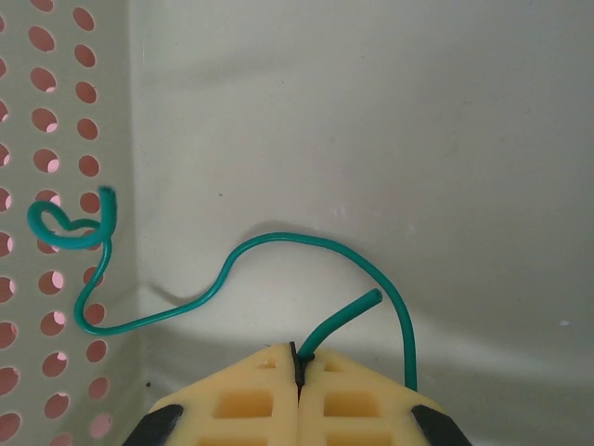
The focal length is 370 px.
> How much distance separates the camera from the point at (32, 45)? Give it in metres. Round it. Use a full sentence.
The camera is separated from the point at (32, 45) by 0.13 m.
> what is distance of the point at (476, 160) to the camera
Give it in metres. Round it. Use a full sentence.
The point at (476, 160) appears at a camera distance of 0.10 m.
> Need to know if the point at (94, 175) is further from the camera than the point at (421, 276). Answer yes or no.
yes
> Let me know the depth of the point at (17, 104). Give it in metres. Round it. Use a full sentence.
The point at (17, 104) has a depth from the camera of 0.13 m.
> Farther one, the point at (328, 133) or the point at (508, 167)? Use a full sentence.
Depth comparison of the point at (328, 133) and the point at (508, 167): the farther is the point at (328, 133).
